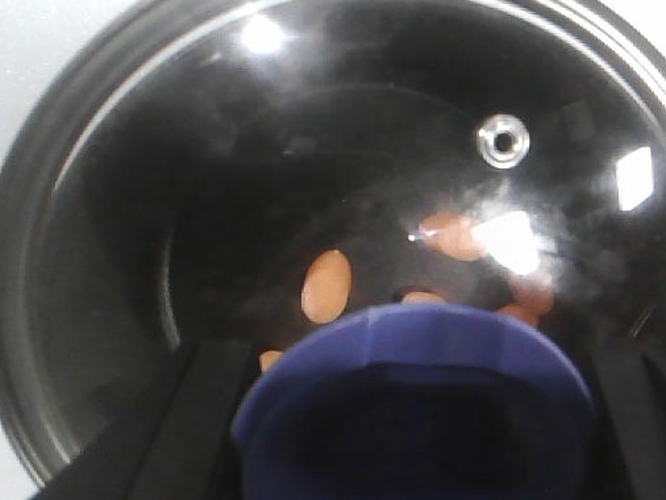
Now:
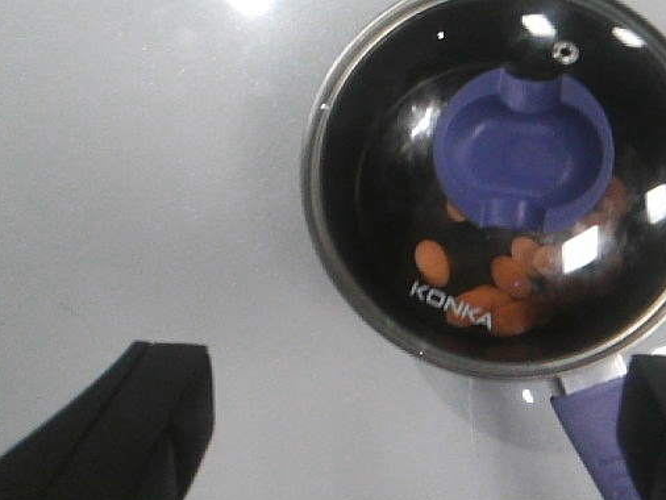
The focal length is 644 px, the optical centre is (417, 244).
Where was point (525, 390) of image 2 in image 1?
out of view
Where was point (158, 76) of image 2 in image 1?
out of view
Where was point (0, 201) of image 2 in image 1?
out of view
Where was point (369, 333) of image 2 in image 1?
hidden
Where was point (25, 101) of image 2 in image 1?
out of view
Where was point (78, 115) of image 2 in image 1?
out of view
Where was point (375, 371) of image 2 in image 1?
out of view
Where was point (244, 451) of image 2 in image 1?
out of view
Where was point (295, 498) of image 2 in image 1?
out of view
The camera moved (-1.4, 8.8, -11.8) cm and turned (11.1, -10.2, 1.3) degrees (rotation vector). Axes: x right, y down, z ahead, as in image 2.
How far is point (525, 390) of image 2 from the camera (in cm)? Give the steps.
Match in image 1: out of view, so can't triangulate
Estimated depth ≈ 35.1 cm
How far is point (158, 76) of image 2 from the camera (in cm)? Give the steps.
Match in image 1: out of view, so can't triangulate
Estimated depth ≈ 37.0 cm
